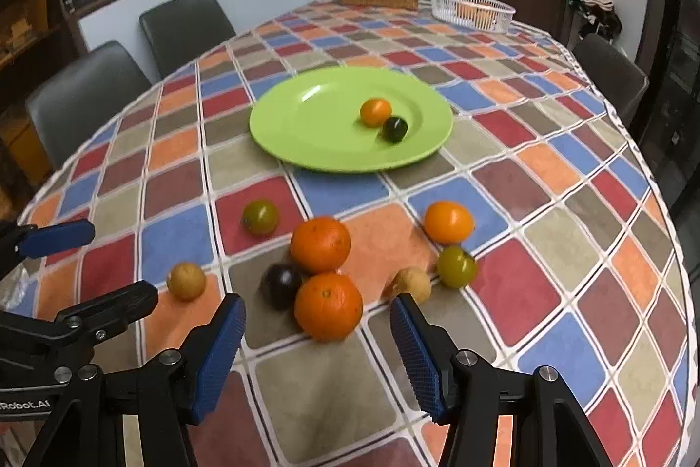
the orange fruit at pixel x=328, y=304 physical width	3.9 cm.
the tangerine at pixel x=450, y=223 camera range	19.3 cm.
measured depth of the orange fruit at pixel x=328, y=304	15.7 cm.
